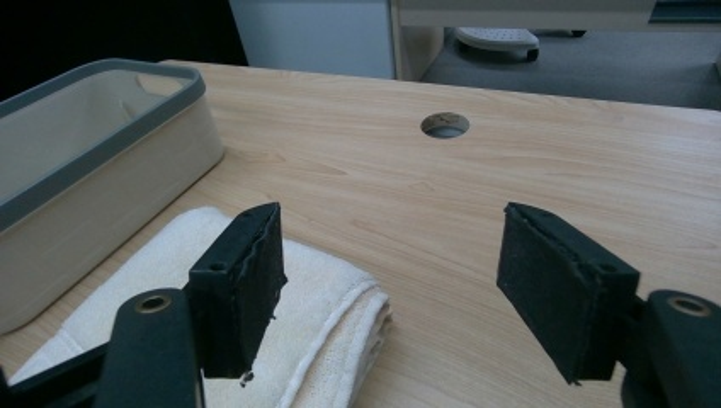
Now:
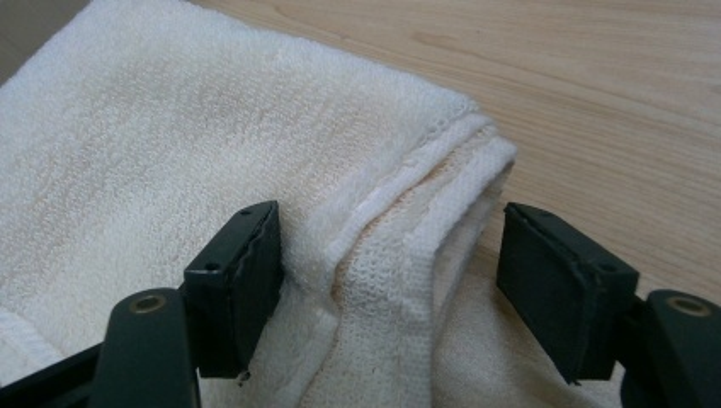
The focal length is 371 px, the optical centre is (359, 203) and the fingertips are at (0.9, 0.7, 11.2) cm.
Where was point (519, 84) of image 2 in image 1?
[407, 255]
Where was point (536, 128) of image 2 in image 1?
[415, 282]
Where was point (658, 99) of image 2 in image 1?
[475, 266]
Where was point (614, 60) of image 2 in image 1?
[457, 243]
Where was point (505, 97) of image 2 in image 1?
[399, 263]
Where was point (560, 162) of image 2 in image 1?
[425, 301]
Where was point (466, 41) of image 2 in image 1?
[381, 227]
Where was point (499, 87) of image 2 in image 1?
[396, 256]
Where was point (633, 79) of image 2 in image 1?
[465, 254]
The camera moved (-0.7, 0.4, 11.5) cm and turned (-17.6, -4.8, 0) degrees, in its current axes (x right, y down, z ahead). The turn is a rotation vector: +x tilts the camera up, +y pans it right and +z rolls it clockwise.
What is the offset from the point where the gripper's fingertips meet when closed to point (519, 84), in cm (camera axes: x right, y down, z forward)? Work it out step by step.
Same point in image 1: (407, 255)
Lens distortion: small
Corrected for the turn = (407, 255) rotated by (17.6, 4.8, 0) degrees = (440, 140)
Parallax in x = 440 - 519 = -79 px
Pixels from centre = 440 - 359 = 81 px
Depth = (focal length * move right - pixels from centre * move ahead) / parallax = (371 * (-0.7) - 81 * 11.5) / (-79) = (-259.7 - 931.5) / (-79) = -1191.2 / (-79) = 15.1 cm
Right of the camera = (x - centre x) * depth / focal length = (519 - 359) * 15.1 / 371 = 6.5 cm
Down from the camera = (y - centre y) * depth / focal length = (84 - 203) * 15.1 / 371 = -4.8 cm
From the fingertips = (right, down, depth) - fingertips = (6.5, -4.8, 15.1) - (0.9, 0.7, 11.2) = (5.6, -5.5, 3.9) cm
Between the fingers? no
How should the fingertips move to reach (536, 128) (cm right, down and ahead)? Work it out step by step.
Same point in image 1: (415, 282)
Lens distortion: small
Corrected for the turn = (415, 282) rotated by (17.6, 4.8, 0) degrees = (446, 167)
Parallax in x = 446 - 536 = -90 px
Pixels from centre = 446 - 359 = 87 px
Depth = (focal length * move right - pixels from centre * move ahead) / parallax = (371 * (-0.7) - 87 * 11.5) / (-90) = (-259.7 - 1000.5) / (-90) = -1260.2 / (-90) = 14.0 cm
Right of the camera = (x - centre x) * depth / focal length = (536 - 359) * 14.0 / 371 = 6.7 cm
Down from the camera = (y - centre y) * depth / focal length = (128 - 203) * 14.0 / 371 = -2.8 cm
From the fingertips = (right, down, depth) - fingertips = (6.7, -2.8, 14.0) - (0.9, 0.7, 11.2) = (5.8, -3.5, 2.8) cm
Between the fingers? no
